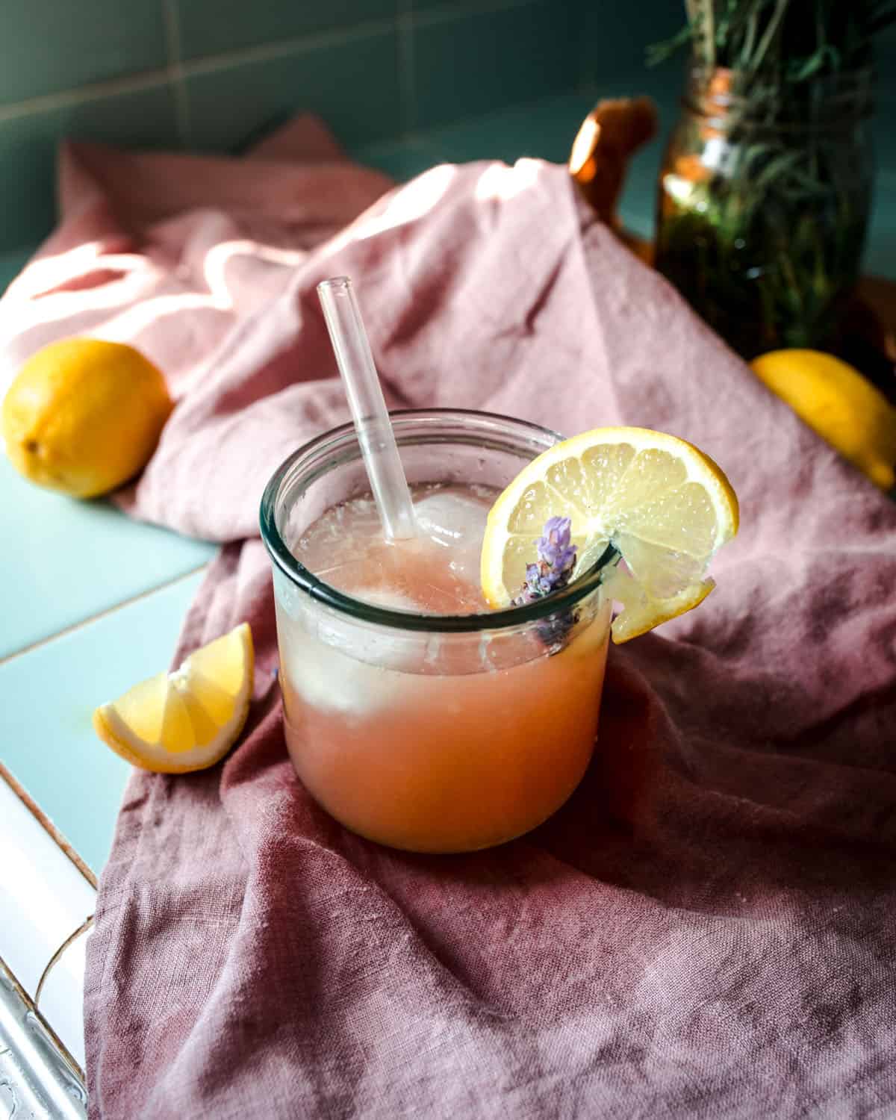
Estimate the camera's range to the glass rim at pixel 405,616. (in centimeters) 40.9 centimeters
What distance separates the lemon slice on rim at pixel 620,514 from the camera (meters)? 0.433 meters
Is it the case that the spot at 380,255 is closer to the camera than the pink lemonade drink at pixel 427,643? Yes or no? no
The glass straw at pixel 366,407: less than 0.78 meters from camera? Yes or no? yes
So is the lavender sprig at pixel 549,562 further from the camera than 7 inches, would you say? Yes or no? yes
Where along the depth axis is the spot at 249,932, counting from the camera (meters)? 0.422 meters
